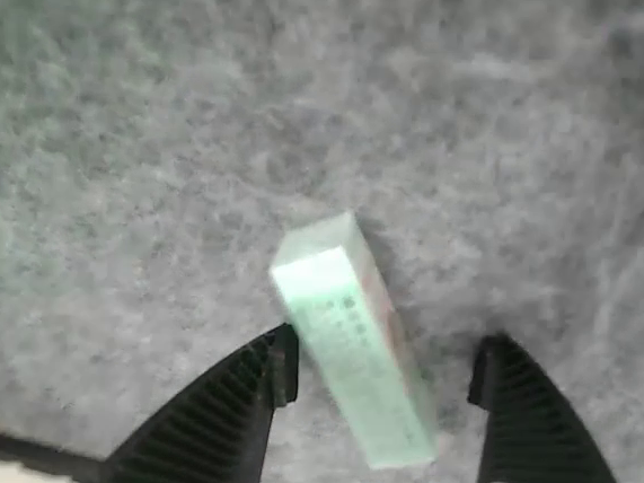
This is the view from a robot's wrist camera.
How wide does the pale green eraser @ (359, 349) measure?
That'd be about 0.9 inches.
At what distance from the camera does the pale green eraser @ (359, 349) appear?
Roughly 4.2 inches.
